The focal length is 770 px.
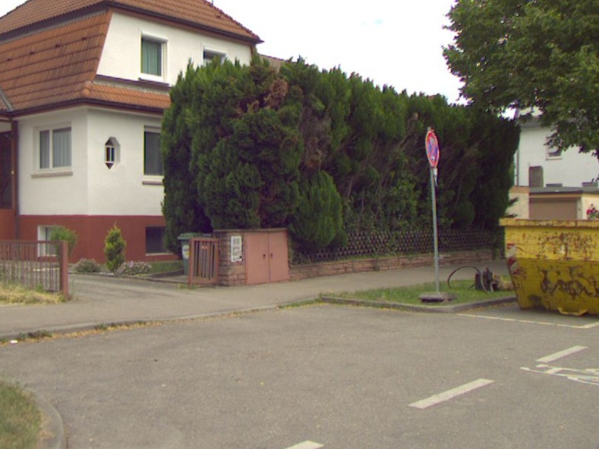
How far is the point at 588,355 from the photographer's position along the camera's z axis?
9249 millimetres

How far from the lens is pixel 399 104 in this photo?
20.0 metres

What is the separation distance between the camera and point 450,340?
1000 centimetres

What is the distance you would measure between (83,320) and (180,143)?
842 centimetres

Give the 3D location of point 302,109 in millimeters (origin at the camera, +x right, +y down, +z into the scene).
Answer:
(29, -2337, 16606)

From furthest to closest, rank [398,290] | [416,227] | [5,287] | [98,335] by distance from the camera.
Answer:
[416,227]
[398,290]
[5,287]
[98,335]

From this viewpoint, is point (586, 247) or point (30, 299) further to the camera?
point (586, 247)

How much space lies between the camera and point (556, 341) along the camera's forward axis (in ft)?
33.8

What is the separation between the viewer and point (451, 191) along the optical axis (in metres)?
23.4

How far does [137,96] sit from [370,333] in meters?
12.4

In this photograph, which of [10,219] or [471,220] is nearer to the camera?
[10,219]

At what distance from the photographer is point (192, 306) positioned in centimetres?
1186

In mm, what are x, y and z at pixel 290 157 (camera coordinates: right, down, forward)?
(-229, -1320, 15932)

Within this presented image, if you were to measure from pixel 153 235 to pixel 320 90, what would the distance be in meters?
7.26

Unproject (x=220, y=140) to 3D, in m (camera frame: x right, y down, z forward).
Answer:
(-1.64, -1.69, 16.00)

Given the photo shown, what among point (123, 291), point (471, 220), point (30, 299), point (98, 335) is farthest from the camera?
point (471, 220)

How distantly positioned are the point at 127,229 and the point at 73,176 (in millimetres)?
2062

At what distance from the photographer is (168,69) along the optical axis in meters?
22.2

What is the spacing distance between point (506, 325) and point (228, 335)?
4.12m

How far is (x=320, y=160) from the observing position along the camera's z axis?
55.7 feet

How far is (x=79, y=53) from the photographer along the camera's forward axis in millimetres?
20270

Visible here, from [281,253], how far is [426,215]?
7279 millimetres

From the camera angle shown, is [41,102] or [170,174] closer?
[170,174]
